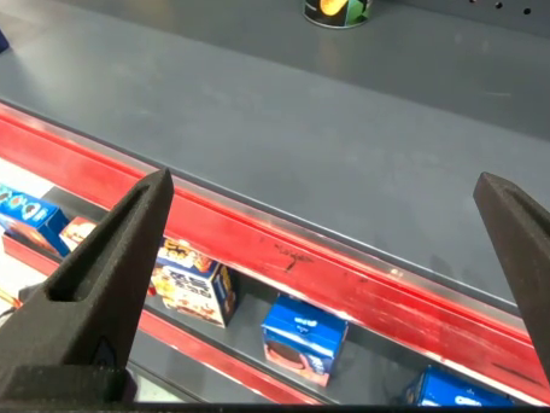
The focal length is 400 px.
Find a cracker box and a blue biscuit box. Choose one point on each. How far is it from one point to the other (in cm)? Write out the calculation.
Cracker box: at (438, 388), depth ~ 40.2 cm
Blue biscuit box: at (304, 332), depth ~ 45.4 cm
Gap in the image plane ~ 14.1 cm
Depth gap = 45.4 - 40.2 = 5.2 cm
Distance = sqrt(gap in the image plane**2 + depth gap**2) = sqrt(14.1**2 + 5.2**2) = 15.0 cm
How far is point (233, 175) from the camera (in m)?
0.28
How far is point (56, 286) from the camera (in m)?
0.08
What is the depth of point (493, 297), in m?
0.22
